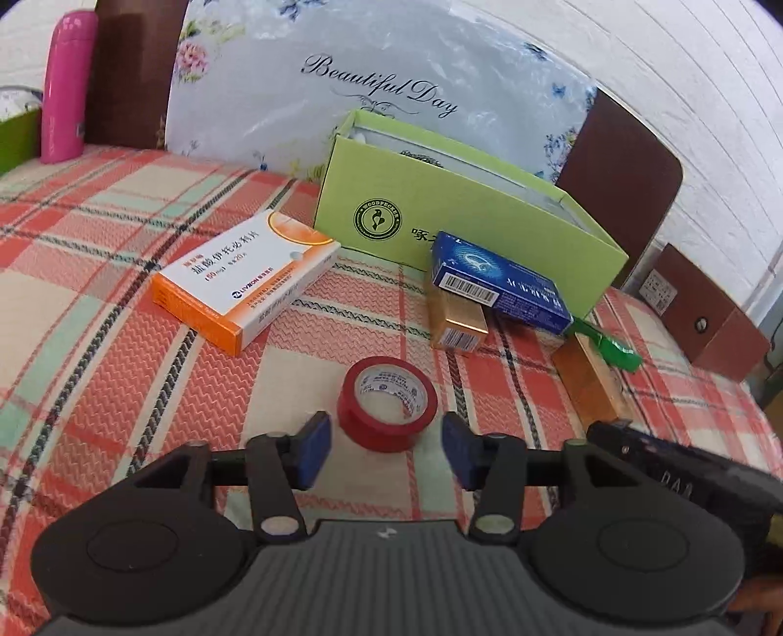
required jaw opening for the red tape roll at 392,376	1.7 inches
depth of the light-green box at 398,184	9.7 inches
